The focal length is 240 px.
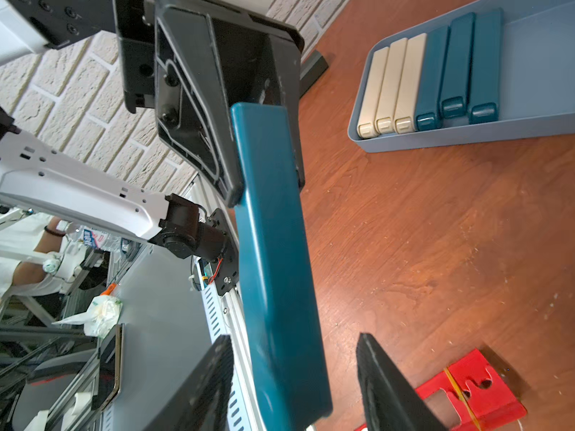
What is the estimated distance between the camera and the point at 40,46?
0.594 feet

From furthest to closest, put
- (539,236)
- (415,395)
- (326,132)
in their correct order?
(326,132), (539,236), (415,395)

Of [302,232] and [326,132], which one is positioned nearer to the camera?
[302,232]

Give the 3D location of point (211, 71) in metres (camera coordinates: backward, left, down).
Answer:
(-0.112, 0.034, -0.061)

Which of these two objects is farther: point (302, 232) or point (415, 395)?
point (302, 232)

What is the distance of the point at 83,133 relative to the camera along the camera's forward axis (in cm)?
60.7

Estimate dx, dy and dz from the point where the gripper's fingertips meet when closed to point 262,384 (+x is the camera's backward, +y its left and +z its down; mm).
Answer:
(2, 15, 10)

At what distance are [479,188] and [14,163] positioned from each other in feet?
1.79

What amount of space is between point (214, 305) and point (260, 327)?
0.43 metres

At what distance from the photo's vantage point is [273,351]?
0.09 m

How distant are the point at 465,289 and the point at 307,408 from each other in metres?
0.23

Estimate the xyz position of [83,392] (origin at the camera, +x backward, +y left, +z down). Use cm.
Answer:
(-64.9, 52.0, 42.3)

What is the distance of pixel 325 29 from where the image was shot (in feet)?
2.14

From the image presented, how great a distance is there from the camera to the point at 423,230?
286mm

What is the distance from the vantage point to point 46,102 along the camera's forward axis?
1.808 feet

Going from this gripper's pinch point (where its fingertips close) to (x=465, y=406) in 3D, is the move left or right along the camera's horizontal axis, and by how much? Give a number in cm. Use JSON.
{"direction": "right", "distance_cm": 14.5}

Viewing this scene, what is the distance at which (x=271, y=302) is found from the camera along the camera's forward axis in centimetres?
9.0

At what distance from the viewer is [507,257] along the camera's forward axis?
22.7 cm

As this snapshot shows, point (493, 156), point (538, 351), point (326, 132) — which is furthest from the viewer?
point (326, 132)

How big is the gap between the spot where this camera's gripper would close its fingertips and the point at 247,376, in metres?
0.34

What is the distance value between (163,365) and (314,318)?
56.8 cm

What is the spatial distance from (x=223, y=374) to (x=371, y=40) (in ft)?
1.87

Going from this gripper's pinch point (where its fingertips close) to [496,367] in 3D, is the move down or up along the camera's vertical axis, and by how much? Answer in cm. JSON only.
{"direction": "down", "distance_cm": 7.7}

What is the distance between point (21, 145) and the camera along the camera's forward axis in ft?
1.04

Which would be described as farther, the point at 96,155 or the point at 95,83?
the point at 96,155

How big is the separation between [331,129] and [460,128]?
225 millimetres

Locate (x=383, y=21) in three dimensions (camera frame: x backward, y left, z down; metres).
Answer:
(-0.467, -0.191, -0.359)
